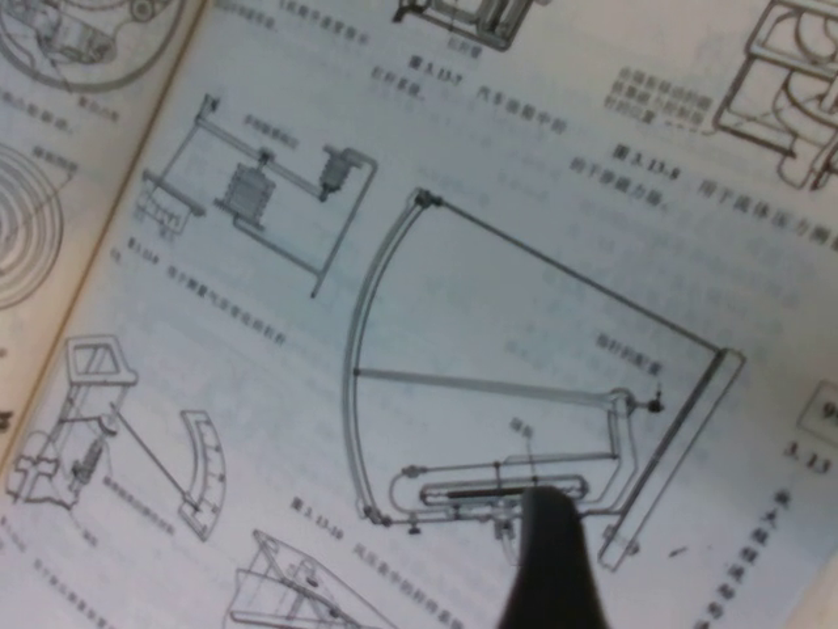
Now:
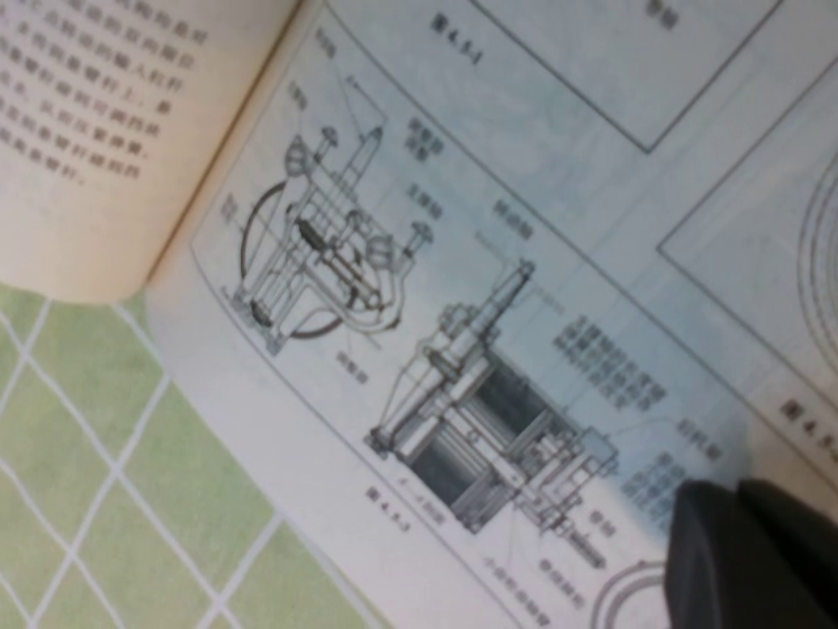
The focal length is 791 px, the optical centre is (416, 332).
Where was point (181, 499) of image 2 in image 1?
out of view
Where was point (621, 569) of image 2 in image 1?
out of view
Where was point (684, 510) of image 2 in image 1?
on the gripper
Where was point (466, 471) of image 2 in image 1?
out of view
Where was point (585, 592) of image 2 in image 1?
out of view
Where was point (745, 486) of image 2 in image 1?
on the gripper
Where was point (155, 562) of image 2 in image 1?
out of view
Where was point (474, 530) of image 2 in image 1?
out of view
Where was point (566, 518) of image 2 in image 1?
out of view
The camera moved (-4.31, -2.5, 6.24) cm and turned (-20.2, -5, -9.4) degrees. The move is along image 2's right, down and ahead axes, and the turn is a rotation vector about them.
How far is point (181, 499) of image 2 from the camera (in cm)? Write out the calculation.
Same point in image 1: out of view, so can't triangulate
Estimated depth: about 21.1 cm
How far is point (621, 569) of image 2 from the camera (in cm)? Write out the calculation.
Same point in image 1: out of view, so can't triangulate
Estimated depth: about 13.2 cm
